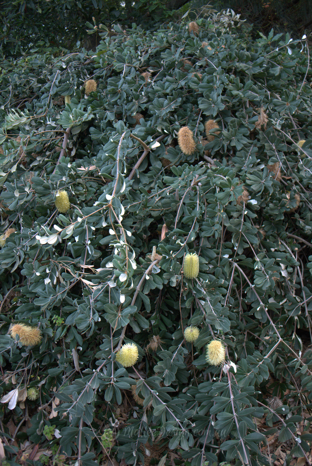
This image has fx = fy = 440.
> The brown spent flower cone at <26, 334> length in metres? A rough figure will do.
0.1 m
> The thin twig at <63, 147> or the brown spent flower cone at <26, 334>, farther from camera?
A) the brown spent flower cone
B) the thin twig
B
